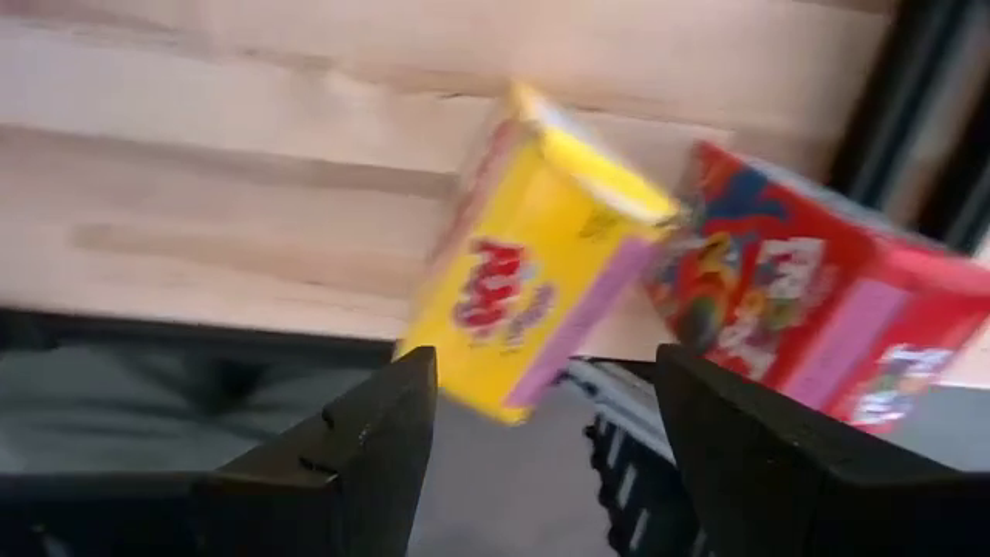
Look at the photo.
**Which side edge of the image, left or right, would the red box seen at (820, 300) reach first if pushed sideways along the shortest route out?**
right

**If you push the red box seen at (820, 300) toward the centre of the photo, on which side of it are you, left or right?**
right

